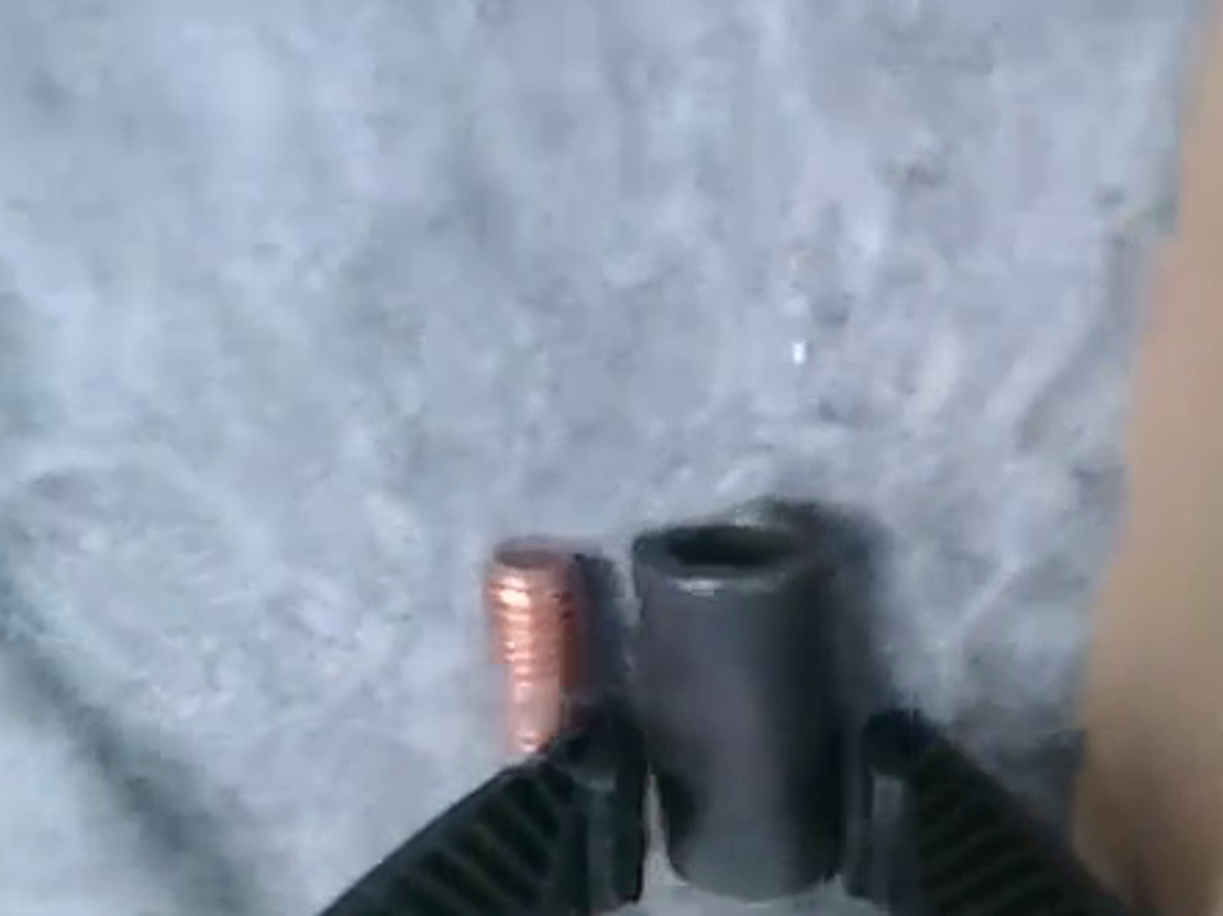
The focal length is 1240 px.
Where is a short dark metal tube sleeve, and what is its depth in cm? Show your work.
Position in the image: (740, 698)
Opposite edges: (728, 521), (748, 896)
Size in the image = sqrt((748 - 728)^2 + (896 - 521)^2) = 376 px
Real size: about 3.5 cm
Depth = focal length * real size / size in the image = 1240 * 3.5 / 376 = 11.5 cm
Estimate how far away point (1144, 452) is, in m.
0.118
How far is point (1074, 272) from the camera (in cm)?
11.1
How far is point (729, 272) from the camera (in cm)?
11.1
